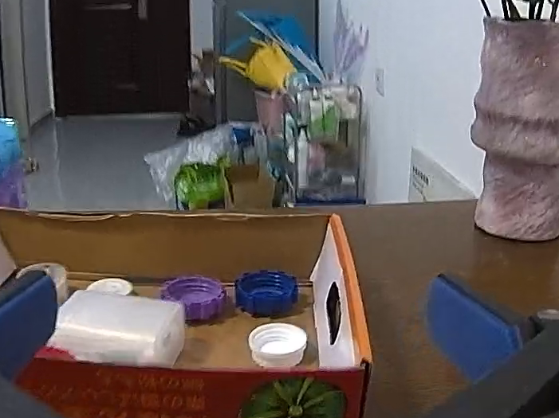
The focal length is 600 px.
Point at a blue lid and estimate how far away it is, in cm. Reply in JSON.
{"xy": [263, 291], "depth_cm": 47.8}
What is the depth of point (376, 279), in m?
0.543
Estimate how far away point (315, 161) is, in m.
2.231
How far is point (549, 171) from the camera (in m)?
0.585
